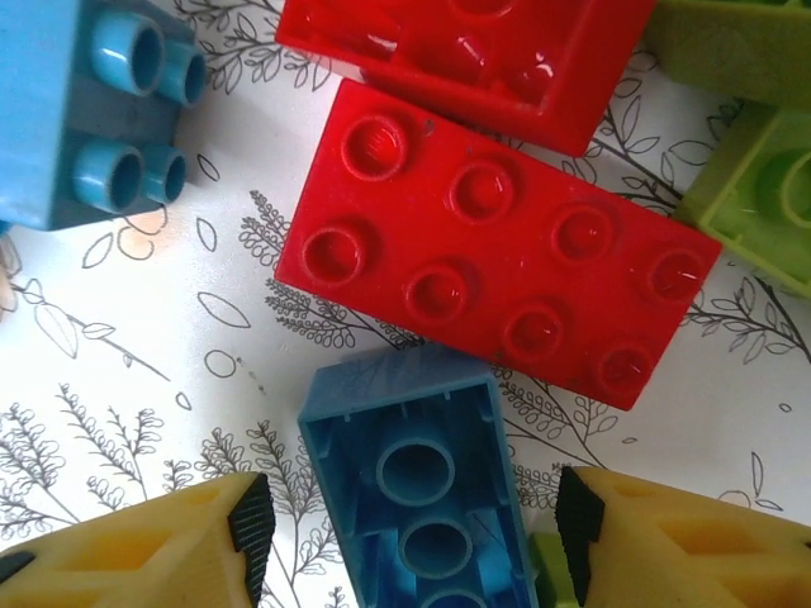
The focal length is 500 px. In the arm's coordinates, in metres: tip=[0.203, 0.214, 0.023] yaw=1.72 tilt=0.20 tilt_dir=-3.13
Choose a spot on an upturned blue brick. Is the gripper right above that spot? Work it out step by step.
Upturned blue brick: pixel (412, 469)
Where the gripper would land: (415, 492)
Offset right in the image ≈ -0.001 m
Offset up in the image ≈ 0.008 m
Image right, in the arm's axes = (cos(yaw), sin(yaw)) = (cos(1.72), sin(1.72)) = (-0.149, 0.989)
Image up, in the arm's axes = (-sin(yaw), cos(yaw)) = (-0.989, -0.149)
Move = offset right × image right + offset up × image up = -0.001 × (-0.149, 0.989) + 0.008 × (-0.989, -0.149) = (-0.008, -0.002) m
New position = tip + move = (0.203, 0.214) + (-0.008, -0.002) = (0.195, 0.212) m
Distance to move = √((-0.008)² + (-0.002)²) = 0.008 m
Lined up (within 0.02 m)? 0.008 < 0.02, so yes
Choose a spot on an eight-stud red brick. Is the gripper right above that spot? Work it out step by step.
Eight-stud red brick: pixel (496, 261)
Where the gripper would land: (415, 492)
Offset right in the image ≈ 0.012 m
Offset up in the image ≈ 0.046 m
Image right, in the arm's axes = (cos(yaw), sin(yaw)) = (cos(1.72), sin(1.72)) = (-0.149, 0.989)
Image up, in the arm's axes = (-sin(yaw), cos(yaw)) = (-0.989, -0.149)
Move = offset right × image right + offset up × image up = 0.012 × (-0.149, 0.989) + 0.046 × (-0.989, -0.149) = (-0.047, 0.005) m
New position = tip + move = (0.203, 0.214) + (-0.047, 0.005) = (0.156, 0.219) m
Distance to move = √((-0.047)² + 0.005²) = 0.047 m
Lined up (within 0.02 m)? 0.047 ≥ 0.02, so no
